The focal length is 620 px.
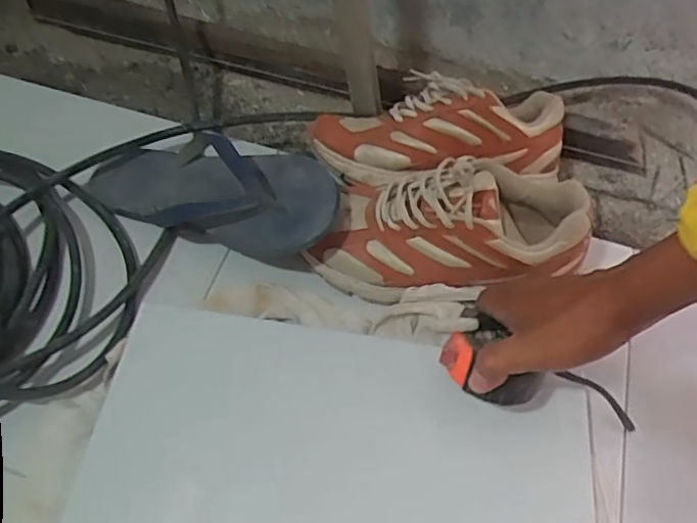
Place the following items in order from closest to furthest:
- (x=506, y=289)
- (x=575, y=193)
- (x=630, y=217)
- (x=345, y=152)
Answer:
(x=506, y=289), (x=575, y=193), (x=345, y=152), (x=630, y=217)

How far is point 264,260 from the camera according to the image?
24.01 inches

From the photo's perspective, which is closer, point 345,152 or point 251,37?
point 345,152

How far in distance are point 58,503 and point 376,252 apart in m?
0.329

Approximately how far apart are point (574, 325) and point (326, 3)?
613 mm

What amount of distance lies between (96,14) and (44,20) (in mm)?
81

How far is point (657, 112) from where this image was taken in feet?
2.708

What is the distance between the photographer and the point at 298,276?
0.611 meters

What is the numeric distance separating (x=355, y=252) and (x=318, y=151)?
0.399 feet

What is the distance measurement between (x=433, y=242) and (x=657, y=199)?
0.385 m

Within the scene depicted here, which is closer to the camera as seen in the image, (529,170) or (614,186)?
(529,170)

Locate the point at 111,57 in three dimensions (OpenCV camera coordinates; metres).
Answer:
(-0.317, -0.273, 0.829)

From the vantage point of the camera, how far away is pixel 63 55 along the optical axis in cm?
83.0

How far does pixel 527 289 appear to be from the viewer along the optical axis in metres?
0.472

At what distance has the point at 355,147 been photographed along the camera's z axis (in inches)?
24.71

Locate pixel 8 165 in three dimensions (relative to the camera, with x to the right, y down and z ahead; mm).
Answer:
(-344, -97, 627)

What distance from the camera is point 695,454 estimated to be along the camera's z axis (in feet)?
1.814

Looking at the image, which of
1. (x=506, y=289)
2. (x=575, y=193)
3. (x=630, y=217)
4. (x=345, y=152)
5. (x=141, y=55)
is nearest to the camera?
(x=506, y=289)

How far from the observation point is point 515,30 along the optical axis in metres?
0.787

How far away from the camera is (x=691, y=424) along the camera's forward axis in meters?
0.564

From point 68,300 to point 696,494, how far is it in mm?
586

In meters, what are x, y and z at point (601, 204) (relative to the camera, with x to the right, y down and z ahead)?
(0.310, -0.070, 0.759)

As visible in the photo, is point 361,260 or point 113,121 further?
point 113,121
